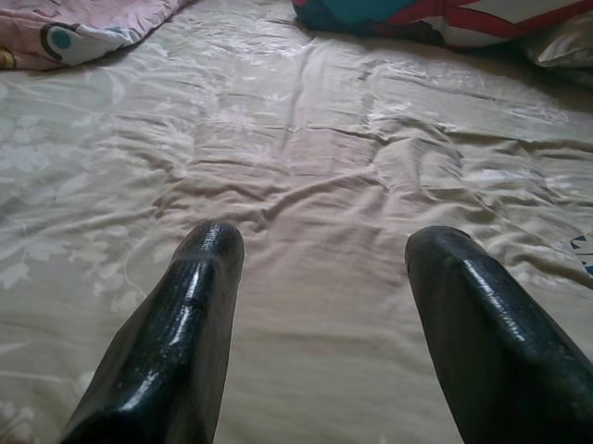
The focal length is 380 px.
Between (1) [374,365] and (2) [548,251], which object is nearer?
(1) [374,365]

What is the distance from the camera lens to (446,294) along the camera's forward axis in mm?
80

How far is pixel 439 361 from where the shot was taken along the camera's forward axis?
8.5cm

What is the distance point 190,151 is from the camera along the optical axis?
0.527m

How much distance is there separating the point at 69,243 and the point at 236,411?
0.241 meters

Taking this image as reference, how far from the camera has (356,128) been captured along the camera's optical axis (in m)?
0.641

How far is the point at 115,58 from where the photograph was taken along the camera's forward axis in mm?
696

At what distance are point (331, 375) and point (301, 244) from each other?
0.497ft

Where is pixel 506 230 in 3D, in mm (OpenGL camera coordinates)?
(277, -12, -491)

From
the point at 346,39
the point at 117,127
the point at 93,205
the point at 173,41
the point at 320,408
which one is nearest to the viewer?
the point at 320,408

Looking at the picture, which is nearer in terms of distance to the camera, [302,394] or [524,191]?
[302,394]

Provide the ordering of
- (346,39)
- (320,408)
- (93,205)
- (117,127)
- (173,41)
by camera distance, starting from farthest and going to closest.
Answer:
(346,39) → (173,41) → (117,127) → (93,205) → (320,408)

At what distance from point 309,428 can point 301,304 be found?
112 mm

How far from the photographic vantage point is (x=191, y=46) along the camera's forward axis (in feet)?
2.616

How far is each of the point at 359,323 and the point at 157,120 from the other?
1.410 feet

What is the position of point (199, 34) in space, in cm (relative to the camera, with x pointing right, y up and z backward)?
(-22.3, 43.0, -85.2)

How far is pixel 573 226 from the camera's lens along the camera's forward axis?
52.5 cm

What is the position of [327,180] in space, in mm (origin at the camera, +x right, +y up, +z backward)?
(42, 57, -519)

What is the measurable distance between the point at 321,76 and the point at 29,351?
682 millimetres

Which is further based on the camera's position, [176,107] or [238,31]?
[238,31]

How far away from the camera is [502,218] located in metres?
0.509

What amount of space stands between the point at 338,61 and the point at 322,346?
696mm

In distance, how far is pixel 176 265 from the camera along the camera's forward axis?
0.252 ft
